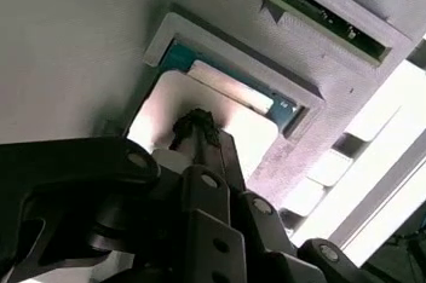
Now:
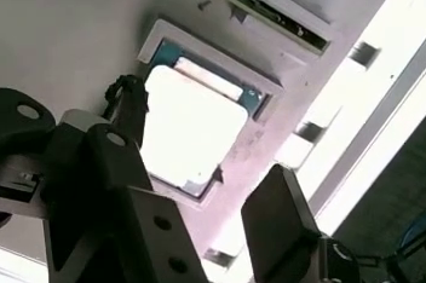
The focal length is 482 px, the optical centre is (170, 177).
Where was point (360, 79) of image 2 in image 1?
[417, 84]
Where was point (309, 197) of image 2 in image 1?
[343, 219]
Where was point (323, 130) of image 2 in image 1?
[367, 143]
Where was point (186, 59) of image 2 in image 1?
[204, 63]
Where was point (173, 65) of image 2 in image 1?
[187, 70]
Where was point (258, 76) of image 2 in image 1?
[292, 85]
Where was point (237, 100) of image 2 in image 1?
[266, 114]
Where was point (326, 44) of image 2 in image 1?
[384, 51]
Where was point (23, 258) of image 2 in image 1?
hidden
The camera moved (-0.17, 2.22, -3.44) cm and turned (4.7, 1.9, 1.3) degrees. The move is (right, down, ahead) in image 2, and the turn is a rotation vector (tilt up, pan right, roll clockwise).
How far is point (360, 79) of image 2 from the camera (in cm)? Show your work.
In image 1: (417, 84)
Lens distortion: small
With the camera's turn undone = (417, 84) rotated by (-4.7, -1.9, -1.3) degrees = (393, 120)
Disparity in y = 120 - 79 = 41 px
Pixels from centre = 120 - 177 = -57 px
Depth = (focal length * move down - pixels from centre * move ahead) / disparity = (482 * 2.22 - (-57) * (-3.44)) / 41 = (1070.04 - 196.08) / 41 = 873.96 / 41 = 21.3 cm
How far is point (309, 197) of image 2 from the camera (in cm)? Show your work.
In image 1: (343, 219)
Lens distortion: small
With the camera's turn undone = (343, 219) rotated by (-4.7, -1.9, -1.3) degrees = (328, 255)
Disparity in y = 255 - 197 = 58 px
Pixels from centre = 255 - 177 = 78 px
Depth = (focal length * move down - pixels from centre * move ahead) / disparity = (482 * 2.22 - 78 * (-3.44)) / 58 = (1070.04 - (-268.32)) / 58 = 1338.36 / 58 = 23.1 cm
